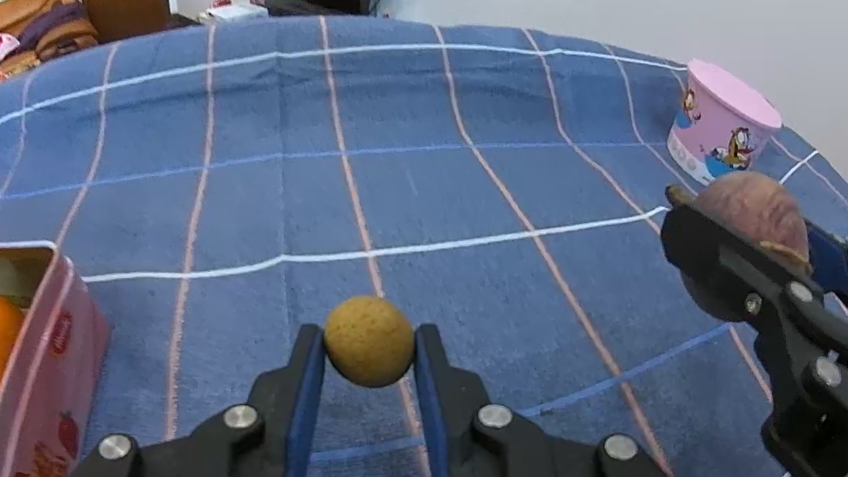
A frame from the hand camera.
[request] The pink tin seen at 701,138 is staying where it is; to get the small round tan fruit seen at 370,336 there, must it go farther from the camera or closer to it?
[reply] Farther
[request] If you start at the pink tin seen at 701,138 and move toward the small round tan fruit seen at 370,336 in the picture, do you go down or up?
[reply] Down
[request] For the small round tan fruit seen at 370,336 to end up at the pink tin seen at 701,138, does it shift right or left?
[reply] Right
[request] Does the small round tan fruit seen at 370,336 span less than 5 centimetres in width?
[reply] Yep
